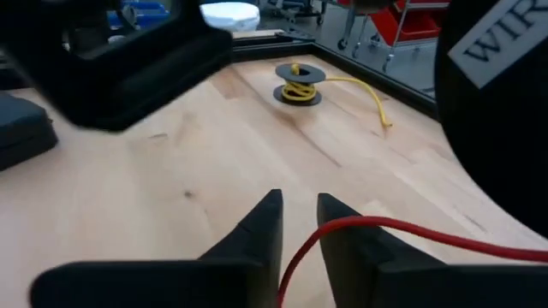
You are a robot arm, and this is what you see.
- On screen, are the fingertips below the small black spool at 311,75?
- Yes
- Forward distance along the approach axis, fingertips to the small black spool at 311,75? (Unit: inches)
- 11.2 inches
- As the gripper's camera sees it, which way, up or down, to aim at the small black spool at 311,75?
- Up
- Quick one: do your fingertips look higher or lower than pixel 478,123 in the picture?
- Lower
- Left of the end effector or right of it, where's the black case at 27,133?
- Left
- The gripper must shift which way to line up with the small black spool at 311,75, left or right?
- Right
